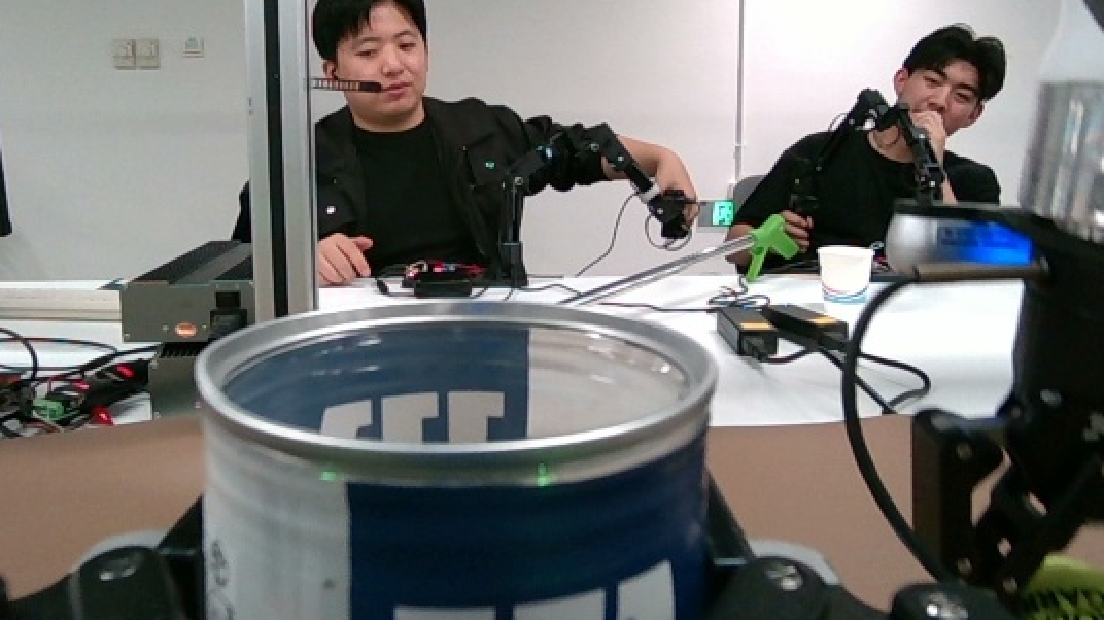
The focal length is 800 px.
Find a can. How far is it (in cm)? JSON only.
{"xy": [456, 499], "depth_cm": 9.2}
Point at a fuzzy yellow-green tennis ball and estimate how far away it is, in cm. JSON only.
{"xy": [1082, 612], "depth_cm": 25.8}
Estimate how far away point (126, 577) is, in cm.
10.8
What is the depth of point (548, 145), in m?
1.512
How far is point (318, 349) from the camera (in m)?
0.139
